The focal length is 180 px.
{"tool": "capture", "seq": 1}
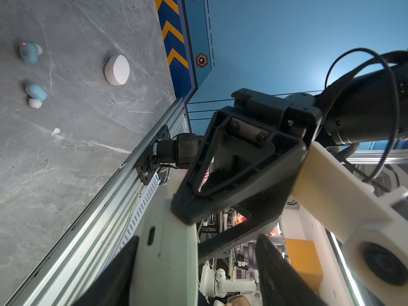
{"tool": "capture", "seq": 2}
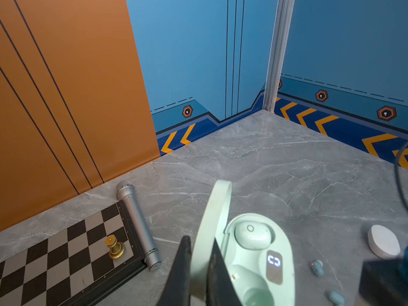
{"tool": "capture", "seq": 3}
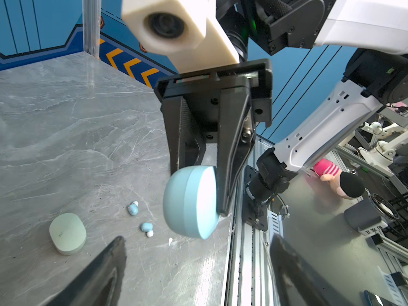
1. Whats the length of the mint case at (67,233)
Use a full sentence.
The true length of the mint case at (67,233), not its pixel size, is 0.062m.
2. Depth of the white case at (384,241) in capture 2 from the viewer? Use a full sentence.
Seen from the camera, the white case at (384,241) in capture 2 lies at a depth of 0.346m.
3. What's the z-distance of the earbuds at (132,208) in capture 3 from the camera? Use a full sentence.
The distance from the camera to the earbuds at (132,208) in capture 3 comes out to 0.351m.
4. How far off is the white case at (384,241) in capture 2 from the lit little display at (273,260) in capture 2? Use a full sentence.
The direct distance between the lit little display at (273,260) in capture 2 and the white case at (384,241) in capture 2 works out to 0.423m.
